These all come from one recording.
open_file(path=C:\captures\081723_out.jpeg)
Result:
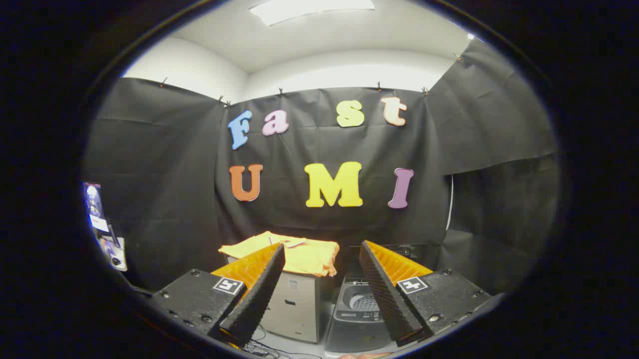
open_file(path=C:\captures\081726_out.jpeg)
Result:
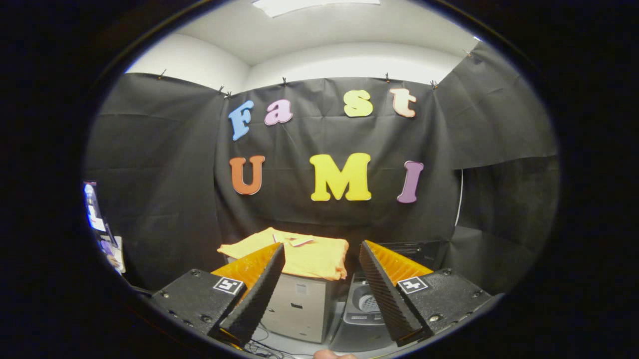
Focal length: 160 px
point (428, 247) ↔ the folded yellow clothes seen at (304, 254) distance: 51.9 centimeters
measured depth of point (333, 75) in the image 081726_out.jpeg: 100.9 centimeters
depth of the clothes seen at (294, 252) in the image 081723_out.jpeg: 54.7 centimeters
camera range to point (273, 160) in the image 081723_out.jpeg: 109.7 centimeters
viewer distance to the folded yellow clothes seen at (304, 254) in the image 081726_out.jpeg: 47.6 centimeters
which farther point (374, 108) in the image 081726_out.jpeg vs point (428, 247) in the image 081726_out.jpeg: point (374, 108) in the image 081726_out.jpeg
